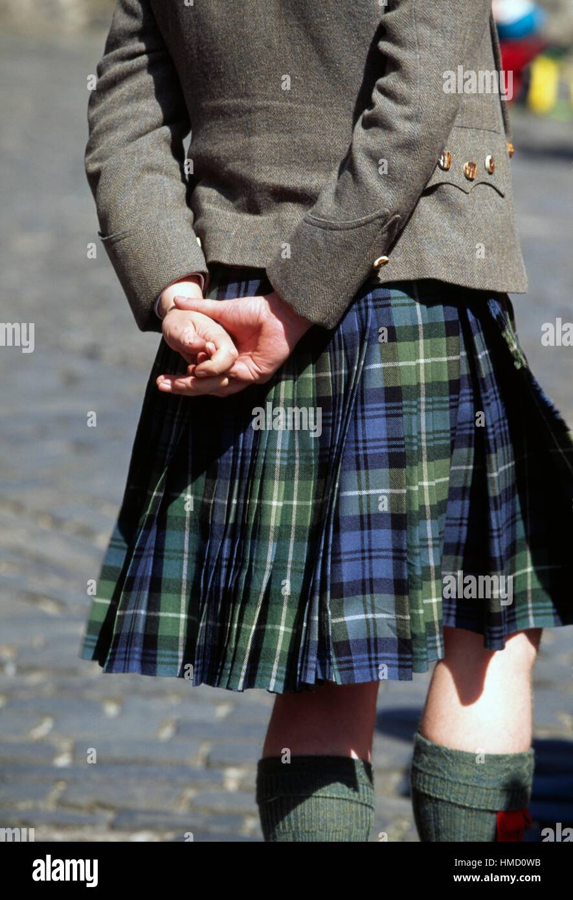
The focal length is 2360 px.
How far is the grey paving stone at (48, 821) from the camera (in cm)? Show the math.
Endpoints: (0, 817), (110, 827)
True span: about 24.6 cm
Span in the image = sqrt((110 - 0)^2 + (827 - 817)^2) = 110 px
Distance = focal length * true span / span in the image = 2360 * 24.6 / 110 = 527.8 cm
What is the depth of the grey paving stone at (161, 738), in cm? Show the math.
Endpoints: (86, 749), (211, 749)
True span: about 30.8 cm
Span in the image = 211 - 86 = 125 px
Distance = focal length * true span / span in the image = 2360 * 30.8 / 125 = 581.5 cm
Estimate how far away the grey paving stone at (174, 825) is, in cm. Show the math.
Endpoints: (112, 827), (253, 827)
True span: about 31.3 cm
Span in the image = 253 - 112 = 141 px
Distance = focal length * true span / span in the image = 2360 * 31.3 / 141 = 523.9 cm
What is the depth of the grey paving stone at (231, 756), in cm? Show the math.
Endpoints: (208, 754), (258, 755)
True span: about 12.4 cm
Span in the image = sqrt((258 - 208)^2 + (755 - 754)^2) = 50 px
Distance = focal length * true span / span in the image = 2360 * 12.4 / 50 = 585.3 cm
